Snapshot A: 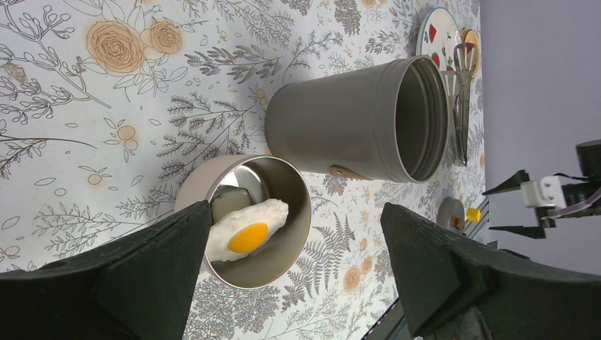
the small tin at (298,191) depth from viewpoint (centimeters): 30.1
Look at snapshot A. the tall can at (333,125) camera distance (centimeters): 26.5
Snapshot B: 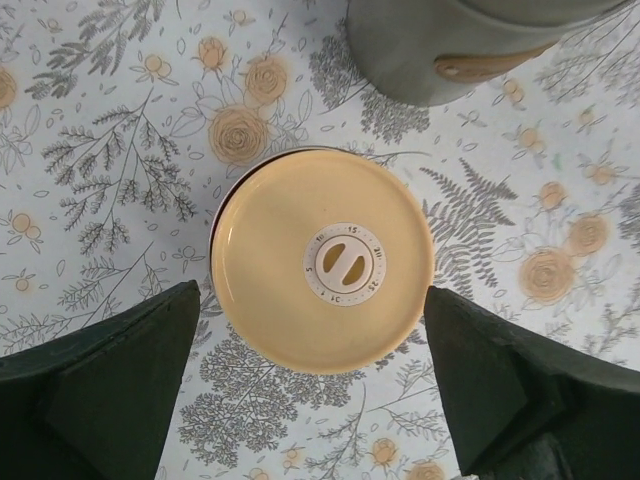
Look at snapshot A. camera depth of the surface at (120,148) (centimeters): 24.0
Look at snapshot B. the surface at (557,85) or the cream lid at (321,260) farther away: surface at (557,85)
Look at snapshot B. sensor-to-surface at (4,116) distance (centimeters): 27.7
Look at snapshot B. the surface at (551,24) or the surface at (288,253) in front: surface at (551,24)
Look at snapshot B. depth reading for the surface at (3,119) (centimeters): 27.7
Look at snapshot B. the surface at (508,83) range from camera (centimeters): 29.3
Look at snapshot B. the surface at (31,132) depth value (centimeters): 27.9
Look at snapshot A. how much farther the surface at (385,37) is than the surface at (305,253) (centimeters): 9.1
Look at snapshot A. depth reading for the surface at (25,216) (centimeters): 20.3
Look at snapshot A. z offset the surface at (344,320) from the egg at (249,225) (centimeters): 19.4
